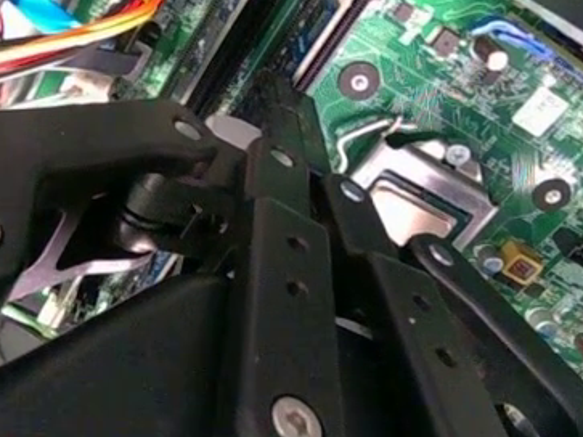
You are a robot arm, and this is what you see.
Of the two, pixel [246, 365] and pixel [468, 265], the farther is pixel [468, 265].
Comparing how far pixel [458, 346] and pixel [294, 105] are from the camera, the farther is pixel [294, 105].
Pixel [113, 312] is at a depth of 78 millimetres.
